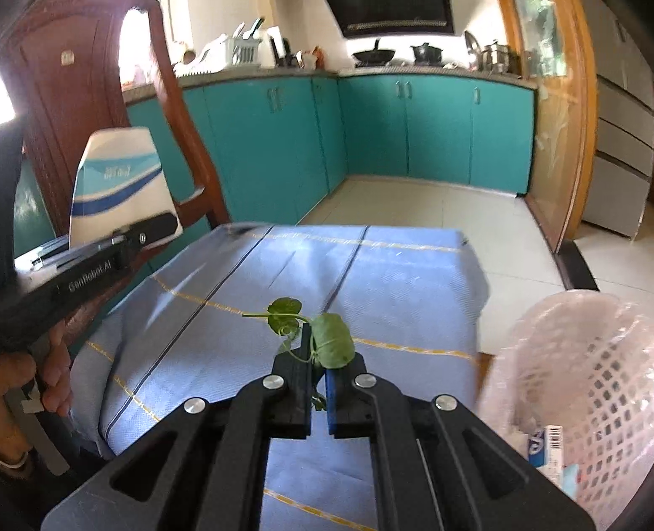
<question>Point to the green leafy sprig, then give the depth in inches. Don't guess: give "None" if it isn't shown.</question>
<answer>column 323, row 338, 3.9 in</answer>
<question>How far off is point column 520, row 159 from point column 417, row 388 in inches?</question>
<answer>67.2 in</answer>
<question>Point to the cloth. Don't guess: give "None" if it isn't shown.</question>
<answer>column 248, row 313</answer>
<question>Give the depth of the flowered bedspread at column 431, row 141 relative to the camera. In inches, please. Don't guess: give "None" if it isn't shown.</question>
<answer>None</answer>
